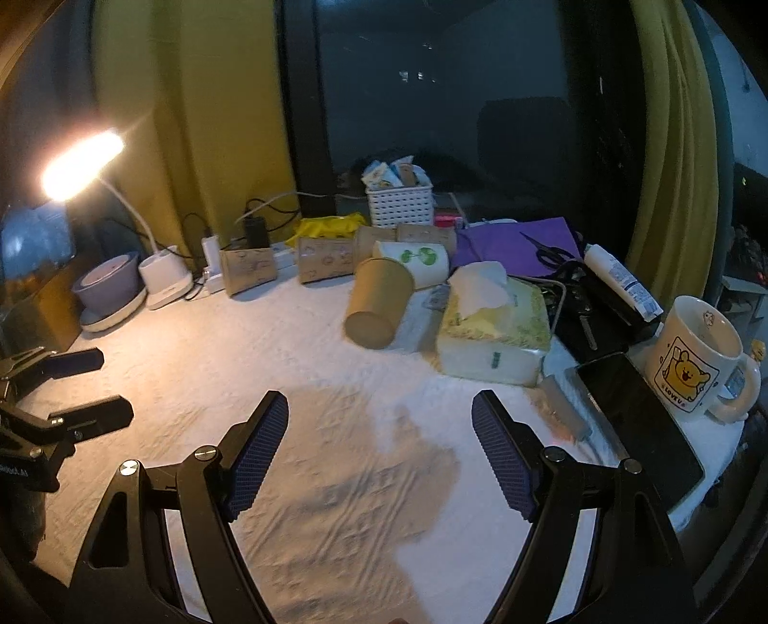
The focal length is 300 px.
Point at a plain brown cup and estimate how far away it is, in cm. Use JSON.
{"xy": [378, 305], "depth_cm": 27.7}
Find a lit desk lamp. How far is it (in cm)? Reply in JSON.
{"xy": [162, 283], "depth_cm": 44.4}
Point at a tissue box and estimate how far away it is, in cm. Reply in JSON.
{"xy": [494, 330], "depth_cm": 21.8}
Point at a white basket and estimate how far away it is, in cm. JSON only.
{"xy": [401, 206], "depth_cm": 43.0}
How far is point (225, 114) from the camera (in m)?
0.354
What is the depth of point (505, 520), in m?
0.143
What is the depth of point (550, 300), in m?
0.292
